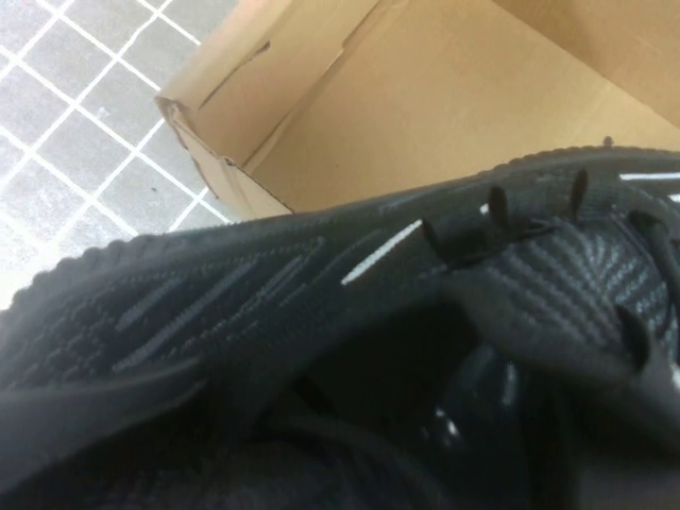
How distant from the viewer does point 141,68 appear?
400 millimetres

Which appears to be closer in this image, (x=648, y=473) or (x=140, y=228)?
(x=648, y=473)

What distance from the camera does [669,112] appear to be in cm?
38.0

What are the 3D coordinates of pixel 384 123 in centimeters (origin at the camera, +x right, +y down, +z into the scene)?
(3.2, -8.4, 38.6)

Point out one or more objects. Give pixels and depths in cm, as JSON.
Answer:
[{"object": "box floor", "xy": [425, 97], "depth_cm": 38.9}]

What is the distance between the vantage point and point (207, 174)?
1.048 ft

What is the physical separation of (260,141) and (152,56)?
0.312 feet

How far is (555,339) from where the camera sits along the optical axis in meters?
0.08

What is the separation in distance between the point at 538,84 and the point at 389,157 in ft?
0.34

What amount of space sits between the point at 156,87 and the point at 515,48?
0.22m

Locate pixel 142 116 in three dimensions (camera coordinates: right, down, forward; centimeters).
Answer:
(-11.5, -9.0, 39.4)

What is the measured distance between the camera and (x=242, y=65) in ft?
0.93

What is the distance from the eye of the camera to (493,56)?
0.40m

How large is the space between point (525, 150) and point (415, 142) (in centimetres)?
6.5

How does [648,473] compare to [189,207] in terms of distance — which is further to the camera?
[189,207]

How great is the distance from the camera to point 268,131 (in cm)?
37.4

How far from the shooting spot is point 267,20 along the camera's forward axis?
10.74 inches

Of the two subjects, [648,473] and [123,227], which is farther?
[123,227]
